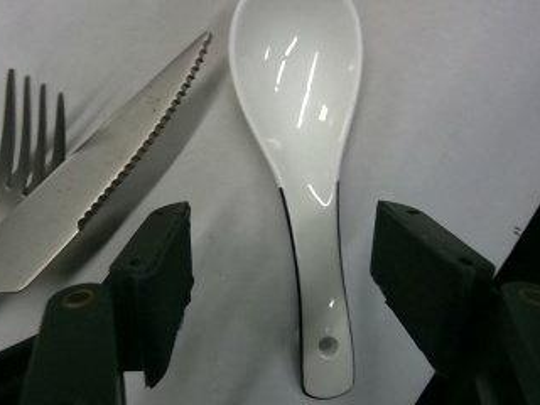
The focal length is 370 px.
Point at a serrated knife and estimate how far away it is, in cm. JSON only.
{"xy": [7, 259], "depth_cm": 10.7}
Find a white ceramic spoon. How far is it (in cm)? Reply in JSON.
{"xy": [296, 37], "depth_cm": 11.6}
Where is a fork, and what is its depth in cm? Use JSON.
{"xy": [17, 181], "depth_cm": 12.3}
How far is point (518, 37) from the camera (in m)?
0.134
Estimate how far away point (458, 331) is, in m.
0.068
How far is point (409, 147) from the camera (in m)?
0.129
